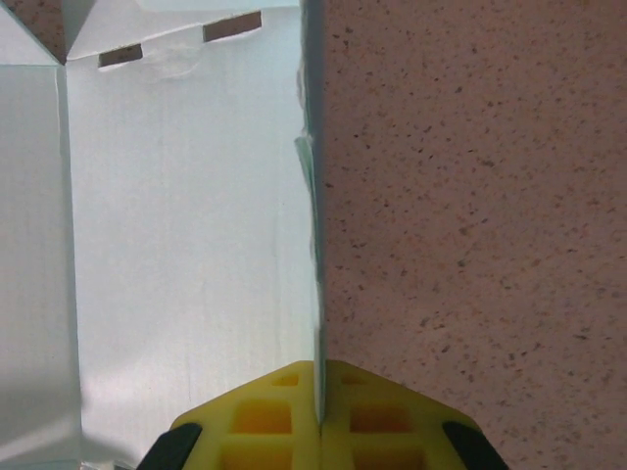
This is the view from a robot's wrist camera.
camera-nearest of the spot at pixel (139,194) and the spot at pixel (426,250)	The spot at pixel (139,194)
distance camera to the spot at pixel (48,343)	12.9 centimetres
extra camera distance the spot at pixel (408,84) compared to the spot at pixel (529,383)	3.0 centimetres
closer: the spot at pixel (220,111) or the spot at pixel (553,228)	The spot at pixel (220,111)
distance from the spot at pixel (529,383) to the spot at pixel (408,84)	16.9 centimetres
